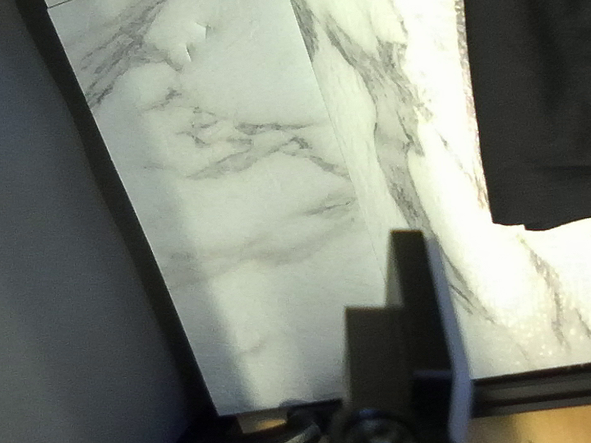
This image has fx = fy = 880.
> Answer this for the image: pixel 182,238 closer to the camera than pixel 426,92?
no
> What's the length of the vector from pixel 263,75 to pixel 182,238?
roughly 131 mm
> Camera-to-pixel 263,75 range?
roughly 552 mm
